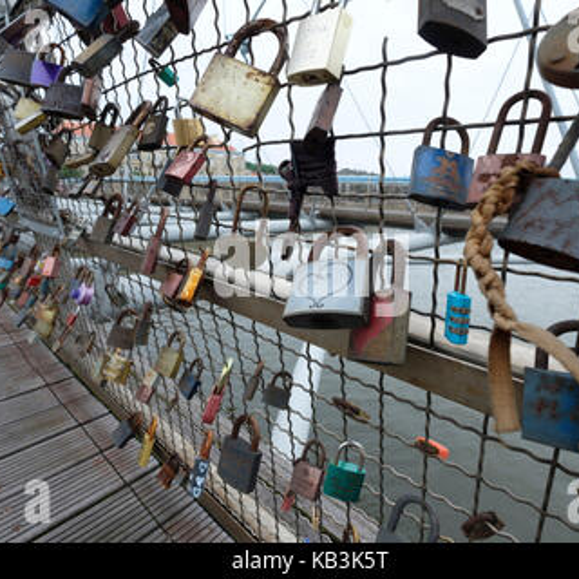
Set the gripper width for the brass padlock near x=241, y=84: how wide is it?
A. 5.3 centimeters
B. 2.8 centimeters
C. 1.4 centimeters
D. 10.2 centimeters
A.

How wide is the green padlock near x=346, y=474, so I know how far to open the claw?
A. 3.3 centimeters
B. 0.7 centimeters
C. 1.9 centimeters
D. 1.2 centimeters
A.

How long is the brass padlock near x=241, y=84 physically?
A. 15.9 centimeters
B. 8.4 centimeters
B.

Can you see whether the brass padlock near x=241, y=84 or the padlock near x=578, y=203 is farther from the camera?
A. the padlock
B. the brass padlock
B.

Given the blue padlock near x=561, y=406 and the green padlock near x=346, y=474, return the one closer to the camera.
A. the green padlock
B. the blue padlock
B.

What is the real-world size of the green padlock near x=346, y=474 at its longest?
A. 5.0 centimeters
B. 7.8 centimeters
A.

